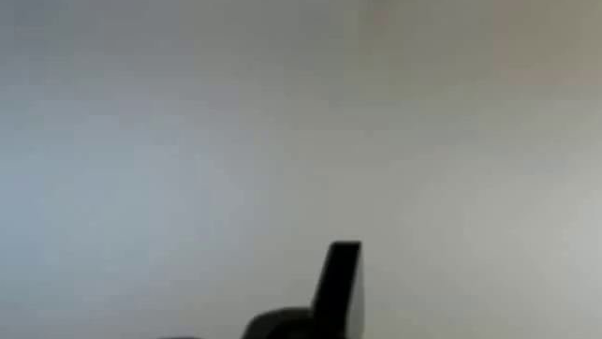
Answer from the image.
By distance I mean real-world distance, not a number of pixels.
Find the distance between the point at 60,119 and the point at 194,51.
4.8 inches
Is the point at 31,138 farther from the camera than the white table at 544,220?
Yes
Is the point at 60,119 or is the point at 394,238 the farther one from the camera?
The point at 60,119
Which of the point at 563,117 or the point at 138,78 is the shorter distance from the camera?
The point at 563,117
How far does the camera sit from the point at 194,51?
20.0 inches
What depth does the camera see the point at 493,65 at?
17.2 inches
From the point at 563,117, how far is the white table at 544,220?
2.8 inches
